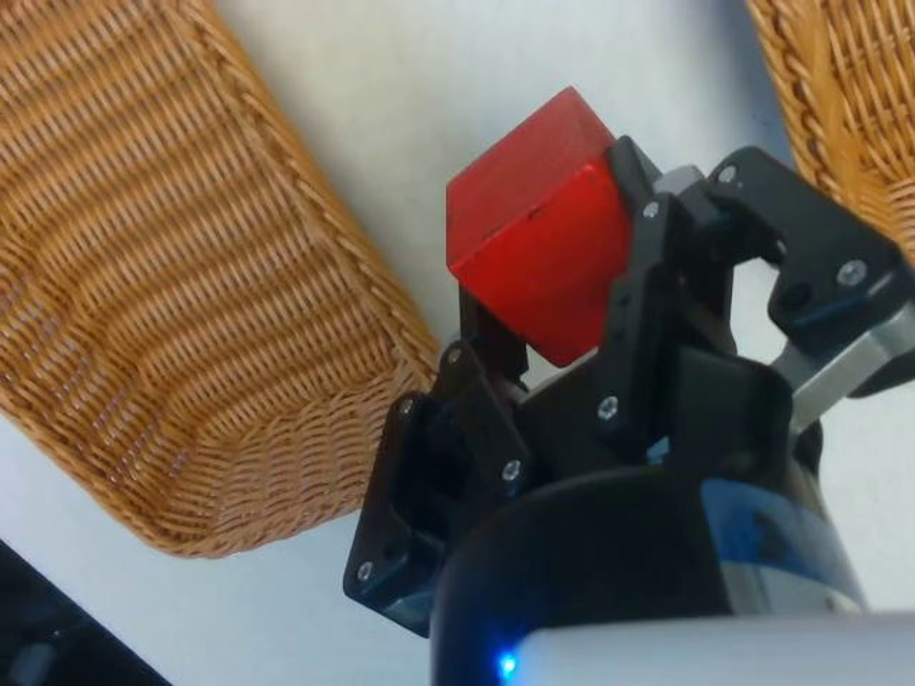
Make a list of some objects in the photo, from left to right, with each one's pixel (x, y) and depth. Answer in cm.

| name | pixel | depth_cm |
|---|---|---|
| brown wicker basket | [195, 326] | 43.7 |
| brown wicker basket | [842, 72] | 34.6 |

